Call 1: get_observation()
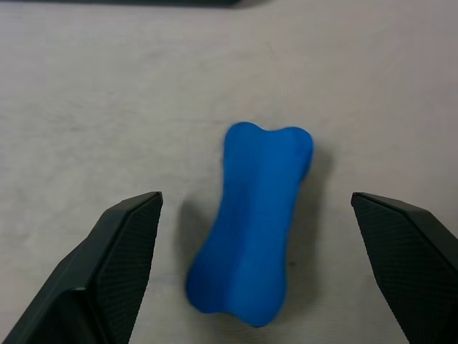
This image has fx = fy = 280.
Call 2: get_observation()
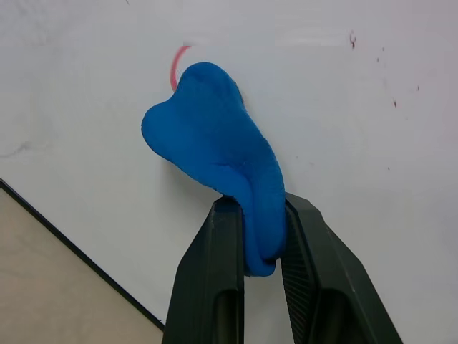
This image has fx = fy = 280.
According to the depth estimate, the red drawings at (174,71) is 115 mm from the camera.
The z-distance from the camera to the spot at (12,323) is 130 mm.
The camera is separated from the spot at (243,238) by 77 mm.
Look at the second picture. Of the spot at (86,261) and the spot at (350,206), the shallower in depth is the spot at (350,206).
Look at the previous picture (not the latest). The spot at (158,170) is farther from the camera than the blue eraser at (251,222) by 27 mm.
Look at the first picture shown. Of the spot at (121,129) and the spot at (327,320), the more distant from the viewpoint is the spot at (121,129).
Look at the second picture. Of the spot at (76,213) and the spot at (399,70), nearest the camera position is the spot at (399,70).
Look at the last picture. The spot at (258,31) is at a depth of 103 mm.
